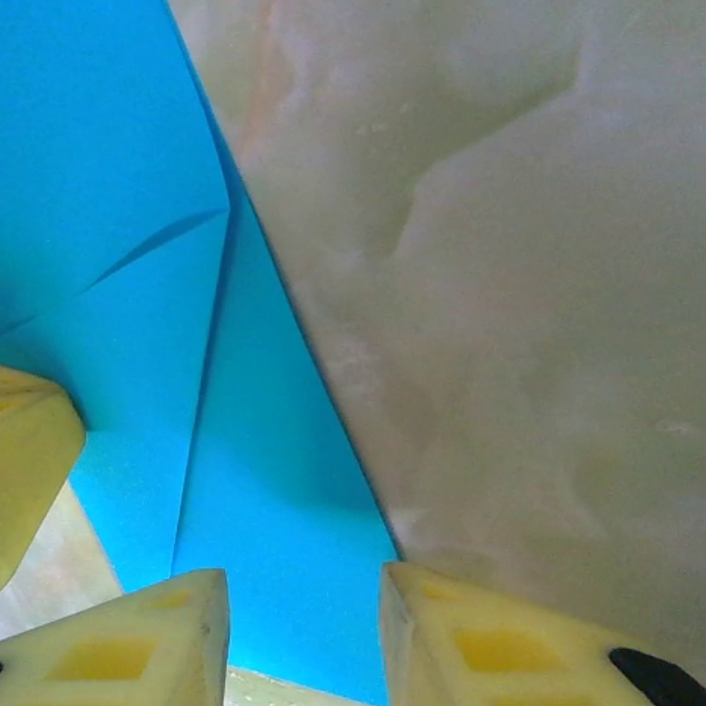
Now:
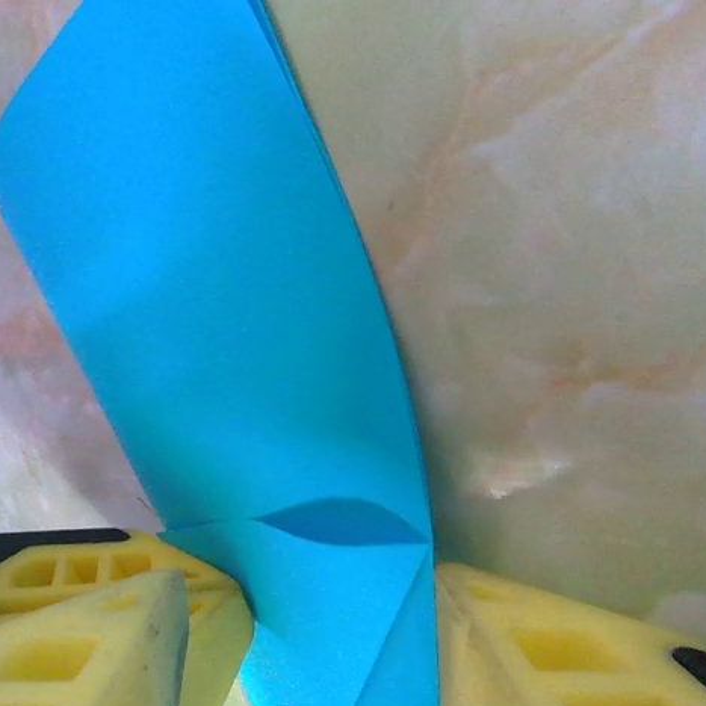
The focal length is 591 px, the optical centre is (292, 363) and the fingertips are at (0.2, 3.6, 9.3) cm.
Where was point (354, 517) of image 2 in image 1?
[166, 232]
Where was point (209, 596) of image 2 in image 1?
[24, 396]
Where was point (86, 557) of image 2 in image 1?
out of view
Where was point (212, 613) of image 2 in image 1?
[26, 407]
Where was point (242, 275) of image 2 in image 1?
out of view
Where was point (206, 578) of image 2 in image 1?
[23, 383]
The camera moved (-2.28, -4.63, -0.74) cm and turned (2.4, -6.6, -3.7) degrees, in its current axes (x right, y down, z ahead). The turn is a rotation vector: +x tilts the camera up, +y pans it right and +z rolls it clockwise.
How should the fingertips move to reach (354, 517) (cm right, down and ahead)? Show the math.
Same point in image 1: (166, 232)
Lens distortion: small
Corrected for the turn = (166, 232) rotated by (-2.4, 6.6, 3.7) degrees = (244, 254)
Parallax in y = 254 - 517 = -263 px
Pixels from centre = 254 - 363 = -109 px
Depth = (focal length * move down - pixels from centre * move ahead) / parallax = (591 * (-4.63) - (-109) * (-0.74)) / (-263) = (-2736.33 - 80.66) / (-263) = -2816.99 / (-263) = 10.7 cm
Right of the camera = (x - centre x) * depth / focal length = (354 - 292) * 10.7 / 591 = 1.1 cm
Down from the camera = (y - centre y) * depth / focal length = (517 - 363) * 10.7 / 591 = 2.8 cm
Offset = (right, down, depth) - fingertips = (1.1, 2.8, 10.7) - (0.2, 3.6, 9.3) = (0.9, -0.8, 1.4) cm
Is that point where the fingertips would close? no
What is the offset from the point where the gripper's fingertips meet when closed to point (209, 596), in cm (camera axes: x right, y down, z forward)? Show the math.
Same point in image 1: (24, 396)
Lens distortion: small
Corrected for the turn = (24, 396) rotated by (-2.4, 6.6, 3.7) degrees = (99, 404)
Parallax in y = 404 - 596 = -192 px
Pixels from centre = 404 - 363 = 41 px
Depth = (focal length * move down - pixels from centre * move ahead) / parallax = (591 * (-4.63) - 41 * (-0.74)) / (-192) = (-2736.33 - (-30.34)) / (-192) = -2705.99 / (-192) = 14.1 cm
Right of the camera = (x - centre x) * depth / focal length = (209 - 292) * 14.1 / 591 = -2.0 cm
Down from the camera = (y - centre y) * depth / focal length = (596 - 363) * 14.1 / 591 = 5.6 cm
Offset = (right, down, depth) - fingertips = (-2.0, 5.6, 14.1) - (0.2, 3.6, 9.3) = (-2.2, 2.0, 4.8) cm
Is that point where the fingertips would close? no
